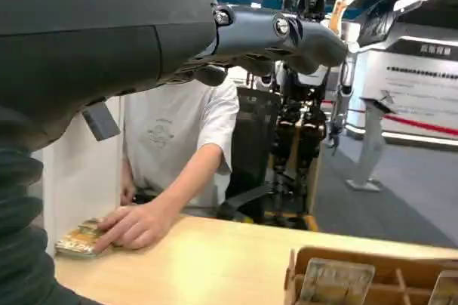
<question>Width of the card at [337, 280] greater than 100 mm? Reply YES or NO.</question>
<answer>NO</answer>
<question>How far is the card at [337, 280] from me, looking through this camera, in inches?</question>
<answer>Roughly 10.2 in from the viewpoint.</answer>
